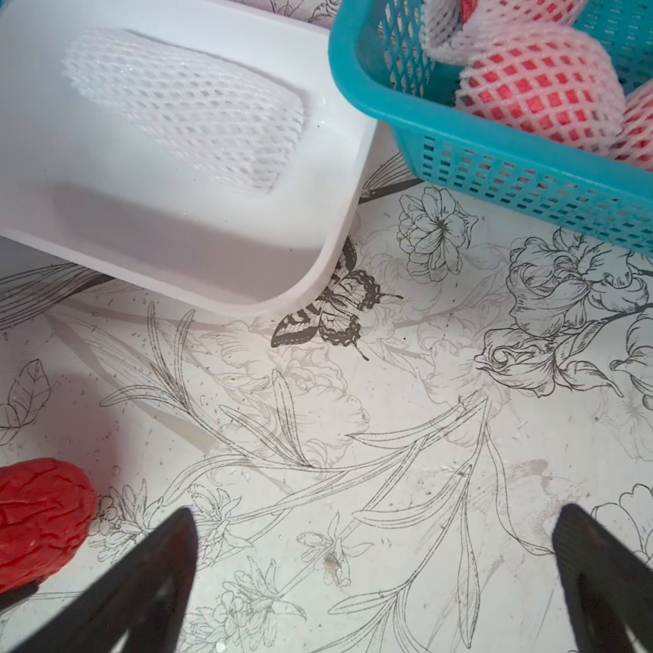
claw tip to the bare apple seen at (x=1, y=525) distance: 20.1 centimetres
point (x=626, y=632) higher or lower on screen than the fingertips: lower
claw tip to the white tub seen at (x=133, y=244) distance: 26.1 centimetres
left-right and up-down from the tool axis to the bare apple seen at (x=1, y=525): 18.0 centimetres to the left and 7.3 centimetres down
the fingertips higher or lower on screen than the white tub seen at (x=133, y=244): lower
